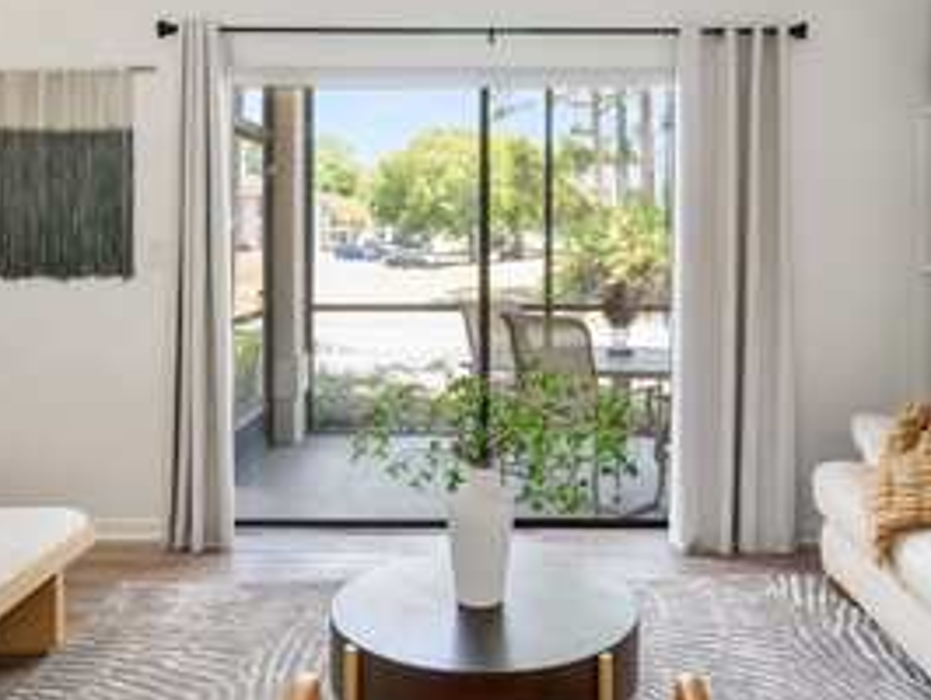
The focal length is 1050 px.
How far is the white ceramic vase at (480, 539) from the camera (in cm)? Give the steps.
Endpoints: (483, 467), (478, 611)
Real size ≈ 35.1 cm
Size in pixels = sqrt((483 - 478)^2 + (611 - 467)^2) = 144 px
Depth = focal length * real size / size in pixels = 1050 * 35.1 / 144 = 255.9 cm
